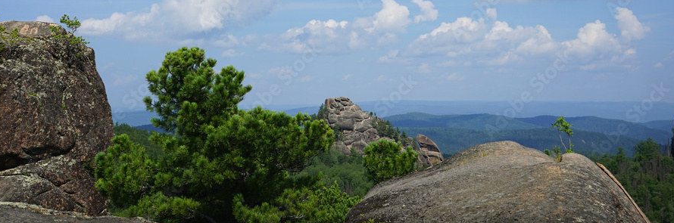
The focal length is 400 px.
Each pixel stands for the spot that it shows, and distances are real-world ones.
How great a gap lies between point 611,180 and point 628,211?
1749 millimetres

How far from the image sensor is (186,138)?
17296 mm

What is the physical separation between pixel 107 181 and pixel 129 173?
898mm

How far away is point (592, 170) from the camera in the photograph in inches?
347

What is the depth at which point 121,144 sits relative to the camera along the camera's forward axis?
15417 millimetres

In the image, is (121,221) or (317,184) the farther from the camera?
(317,184)

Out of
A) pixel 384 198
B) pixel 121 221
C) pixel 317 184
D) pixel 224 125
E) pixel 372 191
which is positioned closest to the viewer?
pixel 121 221

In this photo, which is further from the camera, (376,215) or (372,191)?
(372,191)

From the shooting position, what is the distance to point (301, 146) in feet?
52.8

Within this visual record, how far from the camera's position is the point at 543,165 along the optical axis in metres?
8.99

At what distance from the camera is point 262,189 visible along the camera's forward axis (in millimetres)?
17727

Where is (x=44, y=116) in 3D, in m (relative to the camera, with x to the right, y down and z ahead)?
(-11.73, 0.18, 15.34)

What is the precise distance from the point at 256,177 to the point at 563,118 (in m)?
15.0

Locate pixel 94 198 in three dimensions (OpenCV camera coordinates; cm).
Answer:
(-1050, 376, 1663)

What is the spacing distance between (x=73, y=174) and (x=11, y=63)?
5.05 meters

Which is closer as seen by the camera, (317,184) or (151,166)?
(151,166)

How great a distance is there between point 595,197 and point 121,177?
1463cm

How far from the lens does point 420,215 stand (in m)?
8.29

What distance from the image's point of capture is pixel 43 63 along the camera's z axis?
1617 cm

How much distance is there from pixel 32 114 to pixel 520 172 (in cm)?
1713

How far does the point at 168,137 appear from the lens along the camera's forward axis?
16.7m

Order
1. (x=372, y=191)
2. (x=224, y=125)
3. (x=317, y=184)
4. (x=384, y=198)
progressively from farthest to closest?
(x=317, y=184)
(x=224, y=125)
(x=372, y=191)
(x=384, y=198)

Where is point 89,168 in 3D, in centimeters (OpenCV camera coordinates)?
(-1088, 253, 1692)
